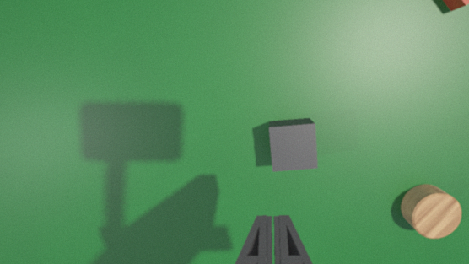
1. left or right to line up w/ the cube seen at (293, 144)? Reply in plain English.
I'm going with right.
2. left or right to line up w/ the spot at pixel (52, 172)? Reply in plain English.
I'm going with left.
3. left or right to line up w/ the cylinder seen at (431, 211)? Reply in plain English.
I'm going with right.
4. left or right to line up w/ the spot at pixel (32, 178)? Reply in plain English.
I'm going with left.
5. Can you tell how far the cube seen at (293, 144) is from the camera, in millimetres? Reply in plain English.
About 191 millimetres from the camera.
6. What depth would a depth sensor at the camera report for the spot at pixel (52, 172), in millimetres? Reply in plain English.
Approximately 231 millimetres.
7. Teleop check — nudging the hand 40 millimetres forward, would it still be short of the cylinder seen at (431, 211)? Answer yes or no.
yes
